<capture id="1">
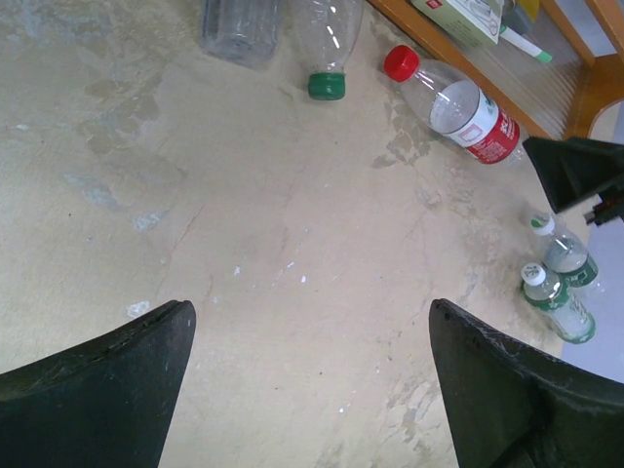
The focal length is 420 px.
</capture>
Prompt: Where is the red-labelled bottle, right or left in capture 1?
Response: right

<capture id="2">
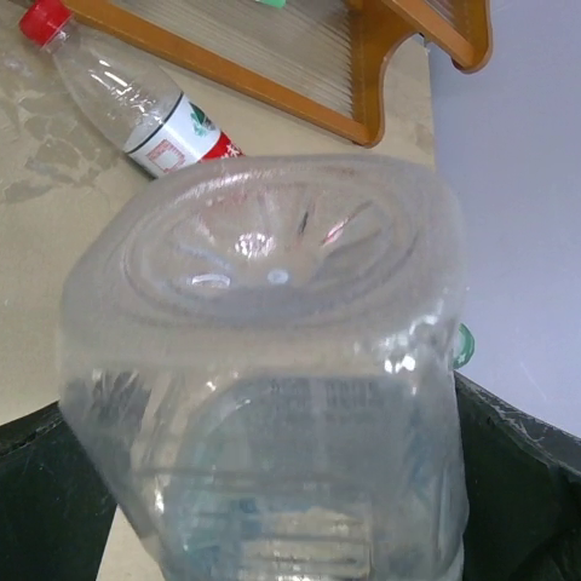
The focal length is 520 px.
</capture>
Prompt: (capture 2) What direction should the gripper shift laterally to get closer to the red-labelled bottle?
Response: left

